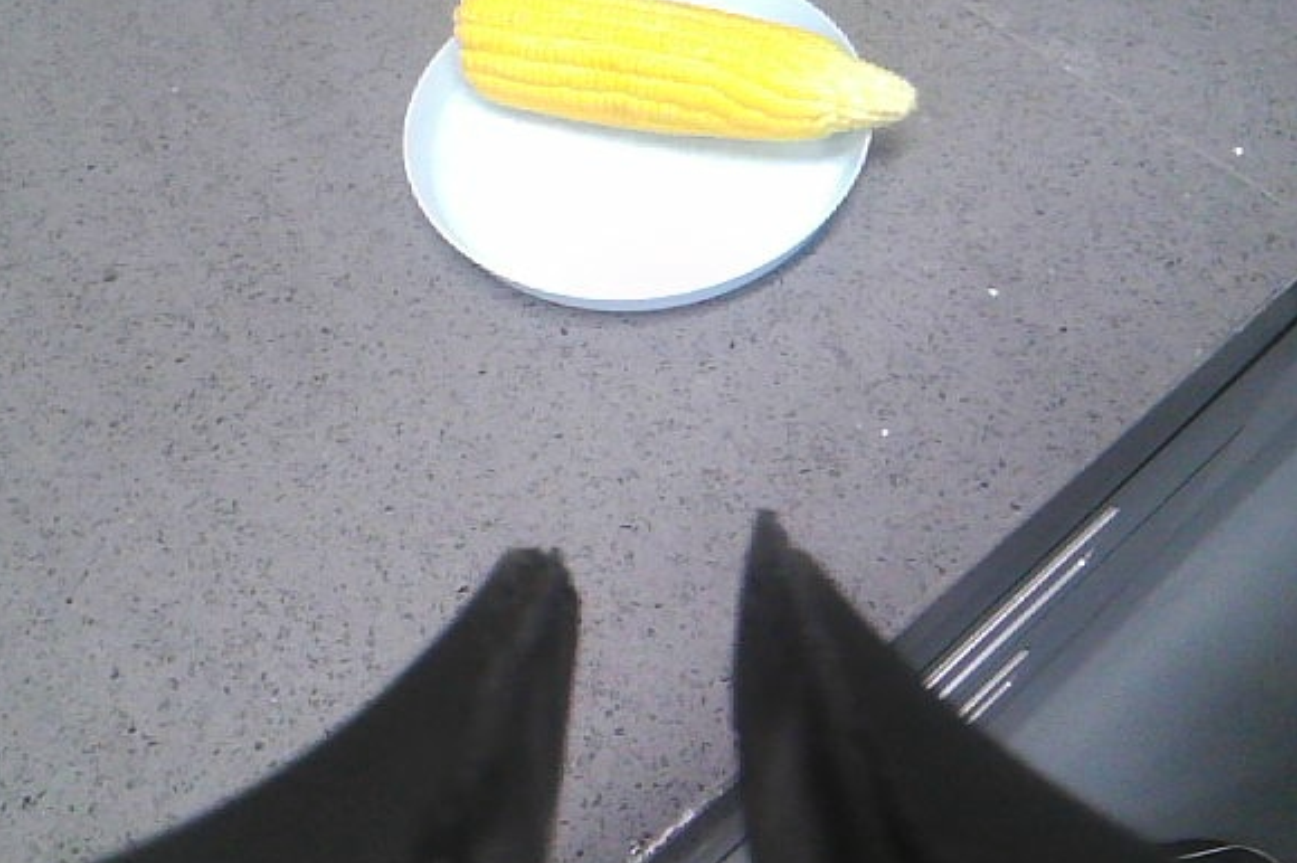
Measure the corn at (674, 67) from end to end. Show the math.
True size ≈ 17.6 cm
Opposite edges: (456, 33), (913, 105)
Size in pixels = √((913 − 456)² + (105 − 33)²) = 463 px
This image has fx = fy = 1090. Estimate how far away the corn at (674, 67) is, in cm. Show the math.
Distance = focal length × true size ÷ size in pixels = 1090 × 17.6 ÷ 463 = 41.4 cm
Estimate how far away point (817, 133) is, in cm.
40.5
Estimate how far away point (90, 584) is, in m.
0.35
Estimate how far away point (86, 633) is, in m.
0.35
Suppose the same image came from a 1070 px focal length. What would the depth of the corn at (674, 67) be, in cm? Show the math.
Distance = focal length × true size ÷ size in pixels = 1070 × 17.6 ÷ 463 = 40.7 cm
